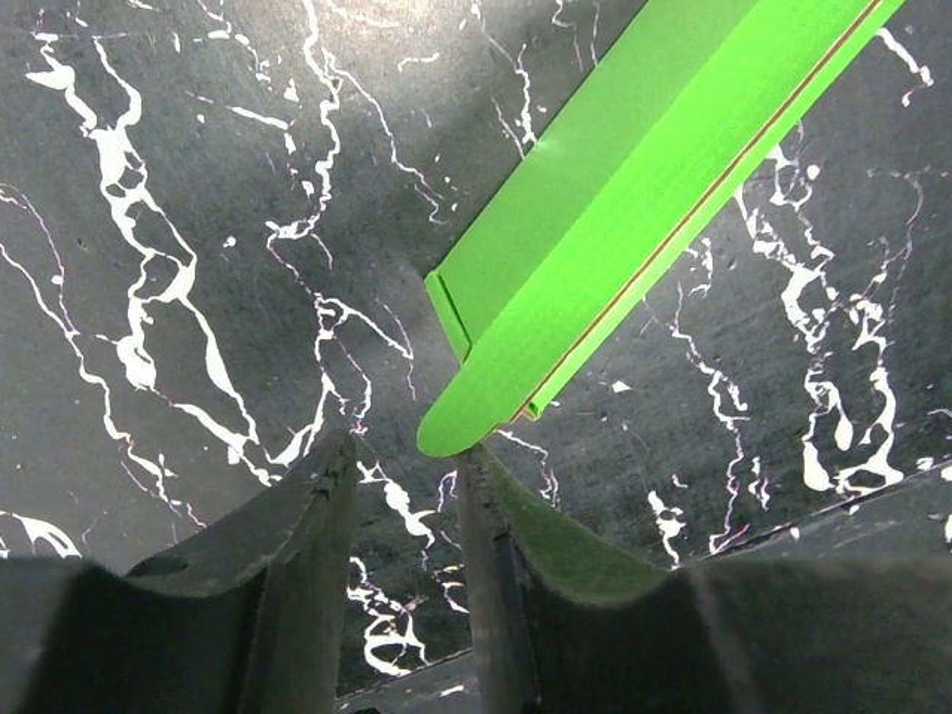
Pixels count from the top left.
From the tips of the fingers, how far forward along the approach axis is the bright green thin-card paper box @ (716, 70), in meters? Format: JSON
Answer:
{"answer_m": 0.034}
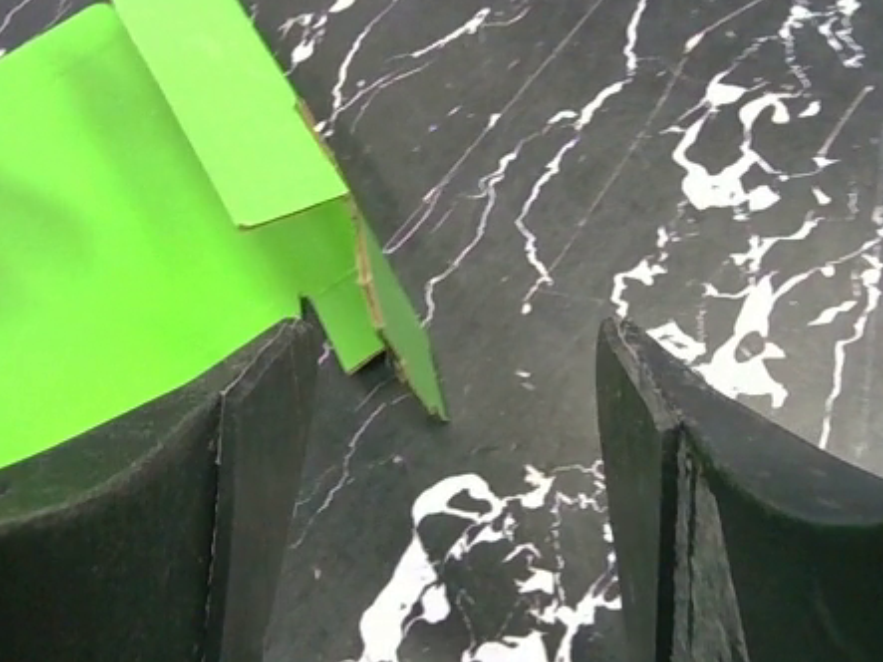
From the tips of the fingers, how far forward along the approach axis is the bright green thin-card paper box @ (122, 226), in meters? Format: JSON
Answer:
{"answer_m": 0.089}
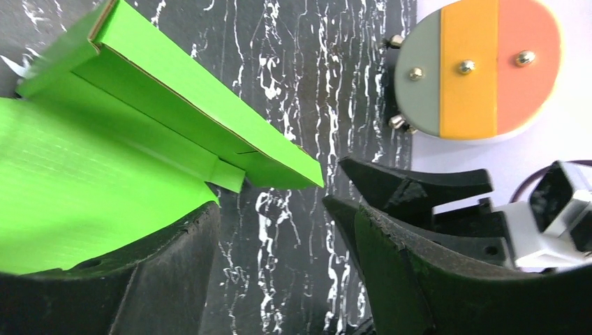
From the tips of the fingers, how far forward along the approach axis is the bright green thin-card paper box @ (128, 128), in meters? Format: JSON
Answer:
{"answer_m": 0.055}
